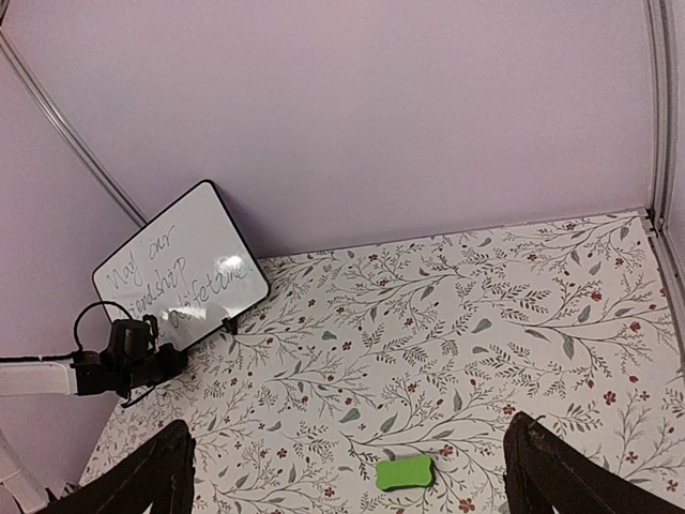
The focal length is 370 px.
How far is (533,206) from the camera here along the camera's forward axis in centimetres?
56.2

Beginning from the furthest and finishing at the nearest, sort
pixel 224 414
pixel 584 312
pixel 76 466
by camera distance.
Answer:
1. pixel 76 466
2. pixel 224 414
3. pixel 584 312

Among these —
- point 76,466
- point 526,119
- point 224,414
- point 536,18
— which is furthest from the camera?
point 76,466

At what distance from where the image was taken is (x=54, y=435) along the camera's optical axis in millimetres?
623

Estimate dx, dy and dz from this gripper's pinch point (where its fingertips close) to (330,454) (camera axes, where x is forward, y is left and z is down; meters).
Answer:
(0.359, 0.021, 0.222)

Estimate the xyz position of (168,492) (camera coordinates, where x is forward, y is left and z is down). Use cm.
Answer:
(7.2, 4.5, 6.0)

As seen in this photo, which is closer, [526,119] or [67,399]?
[526,119]

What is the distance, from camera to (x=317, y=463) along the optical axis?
44.9 cm

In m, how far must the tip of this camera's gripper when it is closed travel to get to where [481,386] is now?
0.393

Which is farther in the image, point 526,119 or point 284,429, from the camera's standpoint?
point 284,429

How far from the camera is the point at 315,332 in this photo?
63.3cm

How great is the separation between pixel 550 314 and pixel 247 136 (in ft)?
1.917

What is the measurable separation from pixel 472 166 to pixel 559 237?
7.25 inches

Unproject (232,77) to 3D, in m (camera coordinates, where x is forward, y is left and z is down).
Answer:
(0.547, 0.188, -0.299)

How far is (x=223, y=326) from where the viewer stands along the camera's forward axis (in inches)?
28.43

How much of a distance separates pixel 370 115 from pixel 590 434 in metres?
0.531

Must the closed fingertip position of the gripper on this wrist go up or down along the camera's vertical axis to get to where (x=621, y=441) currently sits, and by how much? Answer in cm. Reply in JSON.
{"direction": "down", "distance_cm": 15.4}

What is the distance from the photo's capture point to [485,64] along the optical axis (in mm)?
425

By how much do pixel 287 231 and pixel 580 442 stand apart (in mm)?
678

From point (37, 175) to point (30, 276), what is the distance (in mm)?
255

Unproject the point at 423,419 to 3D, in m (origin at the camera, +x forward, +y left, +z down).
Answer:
(0.431, -0.102, 0.211)

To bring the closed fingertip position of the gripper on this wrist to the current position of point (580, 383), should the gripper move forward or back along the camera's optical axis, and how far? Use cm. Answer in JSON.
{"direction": "forward", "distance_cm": 26.6}

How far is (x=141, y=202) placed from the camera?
2.924ft

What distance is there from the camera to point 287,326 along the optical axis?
0.677m

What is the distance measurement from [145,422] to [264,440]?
352 mm

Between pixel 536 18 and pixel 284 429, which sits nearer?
pixel 536 18

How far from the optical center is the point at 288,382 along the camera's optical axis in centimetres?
57.6
